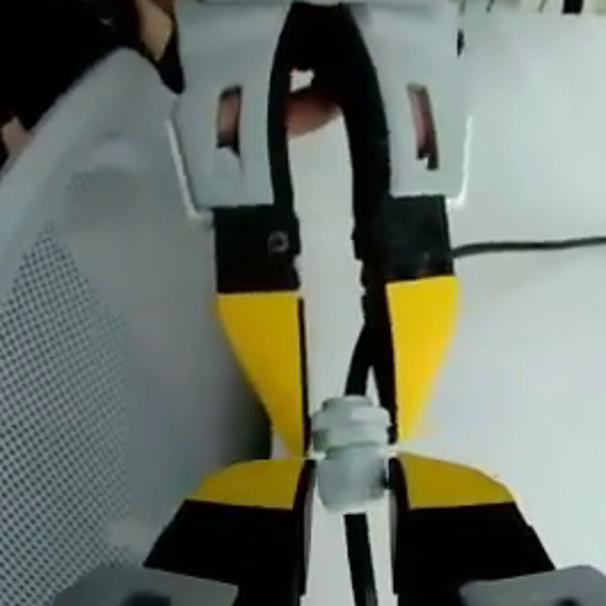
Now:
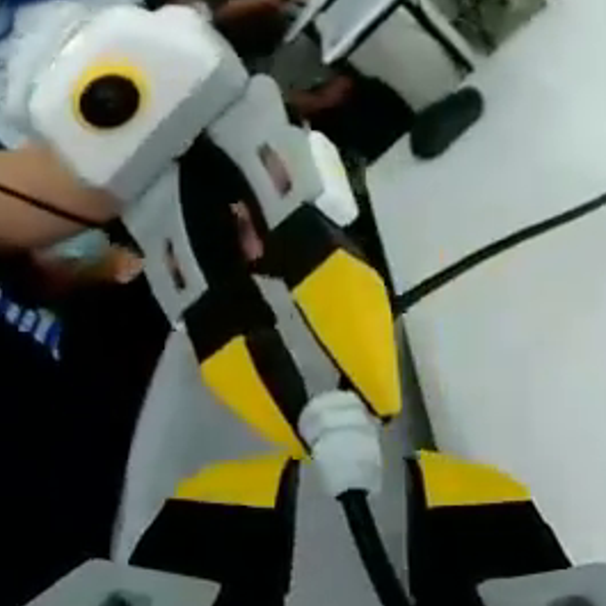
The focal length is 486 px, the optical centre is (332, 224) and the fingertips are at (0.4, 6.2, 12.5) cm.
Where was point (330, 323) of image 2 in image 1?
[408, 339]
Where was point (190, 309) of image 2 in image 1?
[236, 209]
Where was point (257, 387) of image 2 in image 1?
[292, 363]
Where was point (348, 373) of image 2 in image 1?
[397, 394]
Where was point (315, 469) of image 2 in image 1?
[342, 486]
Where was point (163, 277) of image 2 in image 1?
[205, 128]
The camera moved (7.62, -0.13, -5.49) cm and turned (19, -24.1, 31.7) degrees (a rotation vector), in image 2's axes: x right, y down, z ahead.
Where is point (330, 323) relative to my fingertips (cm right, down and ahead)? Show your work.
Same point in image 1: (408, 339)
Lens distortion: small
Corrected for the turn = (408, 339) rotated by (-19, 24.1, -31.7) degrees = (798, 420)
Disparity in x = 798 - 330 = 468 px
Pixels from centre = 798 - 332 = 466 px
Depth = (focal length * move right - pixels from centre * move ahead) / disparity = (486 * 7.62 - 466 * (-5.49)) / 468 = (3703.32 - (-2558.34)) / 468 = 6261.66 / 468 = 13.4 cm
Right of the camera = (x - centre x) * depth / focal length = (330 - 332) * 13.4 / 486 = -0.1 cm
Down from the camera = (y - centre y) * depth / focal length = (323 - 224) * 13.4 / 486 = 2.7 cm
Offset = (right, down, depth) - fingertips = (-0.1, 2.7, 13.4) - (0.4, 6.2, 12.5) = (-0.5, -3.5, 0.9) cm
Between the fingers? no
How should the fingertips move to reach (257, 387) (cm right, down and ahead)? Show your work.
Same point in image 1: (292, 363)
Lens distortion: small
Corrected for the turn = (292, 363) rotated by (-19, 24.1, -31.7) degrees = (665, 517)
Disparity in x = 665 - 257 = 408 px
Pixels from centre = 665 - 332 = 333 px
Depth = (focal length * move right - pixels from centre * move ahead) / disparity = (486 * 7.62 - 333 * (-5.49)) / 408 = (3703.32 - (-1828.17)) / 408 = 5531.49 / 408 = 13.6 cm
Right of the camera: about -2.2 cm
Down from the camera: about 4.8 cm
Offset = (right, down, depth) - fingertips = (-2.2, 4.8, 13.6) - (0.4, 6.2, 12.5) = (-2.6, -1.4, 1.1) cm
Between the fingers? maybe
